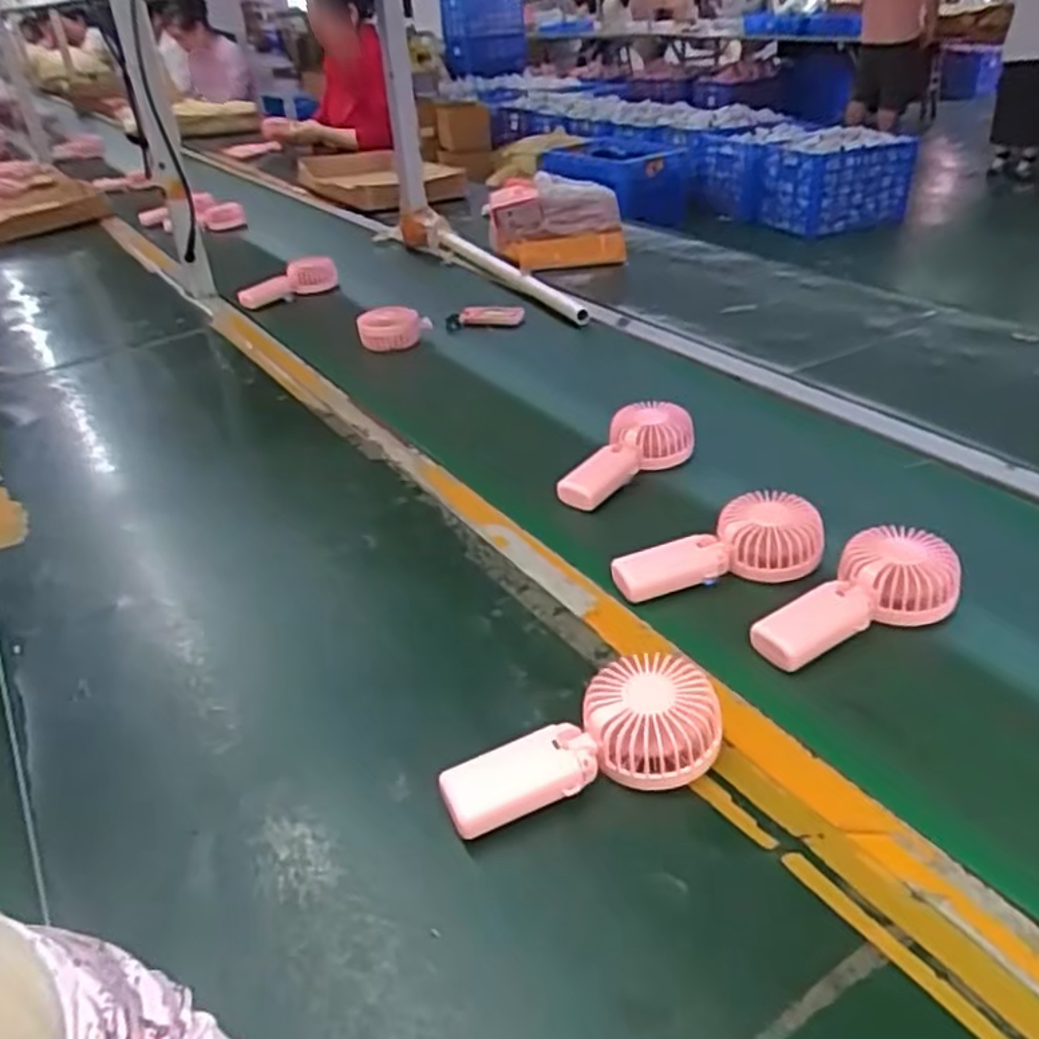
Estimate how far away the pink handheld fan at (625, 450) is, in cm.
88.1
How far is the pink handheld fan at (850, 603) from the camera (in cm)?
66.9
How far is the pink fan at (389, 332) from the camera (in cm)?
122.4
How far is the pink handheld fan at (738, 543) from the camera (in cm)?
71.7
